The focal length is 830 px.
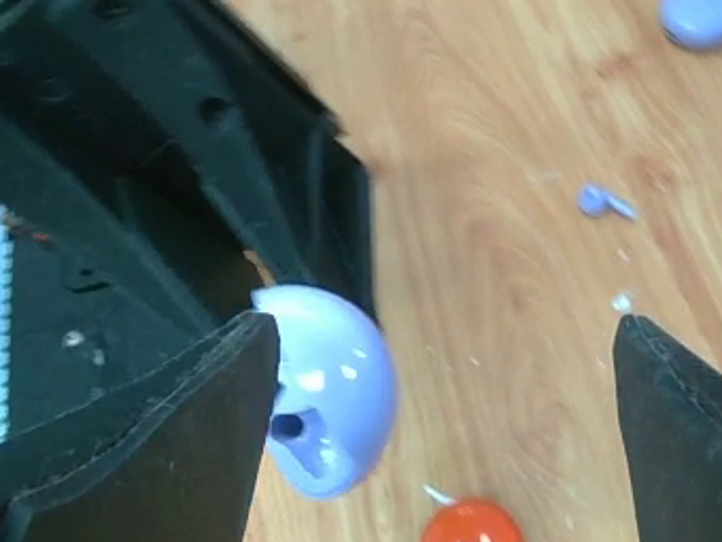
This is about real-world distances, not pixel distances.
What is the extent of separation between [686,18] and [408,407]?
297 millimetres

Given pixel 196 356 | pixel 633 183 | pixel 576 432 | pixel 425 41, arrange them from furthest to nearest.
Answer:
pixel 425 41, pixel 633 183, pixel 576 432, pixel 196 356

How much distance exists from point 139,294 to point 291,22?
414 millimetres

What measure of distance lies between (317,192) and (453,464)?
8.95 inches

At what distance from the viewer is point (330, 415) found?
0.18 meters

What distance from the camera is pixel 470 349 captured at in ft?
1.46

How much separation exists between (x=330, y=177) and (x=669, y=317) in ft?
0.83

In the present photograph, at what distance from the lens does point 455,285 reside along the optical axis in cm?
46.5

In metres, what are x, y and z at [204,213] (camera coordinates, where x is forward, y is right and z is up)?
(0.256, -0.046, 0.017)

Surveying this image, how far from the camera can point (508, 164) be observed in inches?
19.48

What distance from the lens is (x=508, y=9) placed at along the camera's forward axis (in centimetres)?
55.4

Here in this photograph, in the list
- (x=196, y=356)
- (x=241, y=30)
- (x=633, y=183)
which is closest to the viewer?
(x=196, y=356)

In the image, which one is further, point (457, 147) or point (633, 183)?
point (457, 147)

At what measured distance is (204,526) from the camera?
11.7 cm

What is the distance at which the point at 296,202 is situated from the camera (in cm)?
22.5

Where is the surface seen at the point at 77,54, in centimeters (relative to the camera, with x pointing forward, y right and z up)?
(21.2, -6.9, 5.4)

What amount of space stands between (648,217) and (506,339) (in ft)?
0.36

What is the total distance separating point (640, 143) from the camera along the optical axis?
48.0 cm

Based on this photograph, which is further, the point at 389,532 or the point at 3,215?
the point at 3,215

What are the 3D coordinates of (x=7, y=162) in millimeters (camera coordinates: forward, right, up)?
(211, -84, 26)

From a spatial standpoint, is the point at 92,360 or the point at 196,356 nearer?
the point at 196,356

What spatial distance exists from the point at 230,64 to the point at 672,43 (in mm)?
386

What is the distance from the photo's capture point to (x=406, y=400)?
44.1 cm
